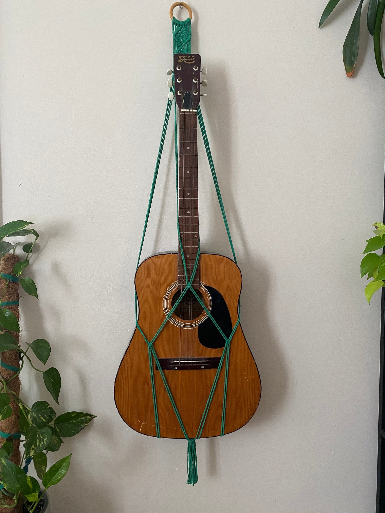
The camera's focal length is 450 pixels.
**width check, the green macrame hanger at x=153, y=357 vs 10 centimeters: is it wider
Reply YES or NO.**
YES

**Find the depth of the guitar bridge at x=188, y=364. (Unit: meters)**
The guitar bridge at x=188, y=364 sits about 1.204 meters away.

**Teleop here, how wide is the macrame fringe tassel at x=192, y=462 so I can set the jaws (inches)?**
About 1.0 inches across.

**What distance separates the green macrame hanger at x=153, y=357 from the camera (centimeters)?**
It's about 119.7 centimeters away.

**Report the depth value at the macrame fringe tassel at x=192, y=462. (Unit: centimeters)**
About 125.4 centimeters.

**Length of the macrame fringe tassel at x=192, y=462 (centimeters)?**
Roughly 13.3 centimeters.

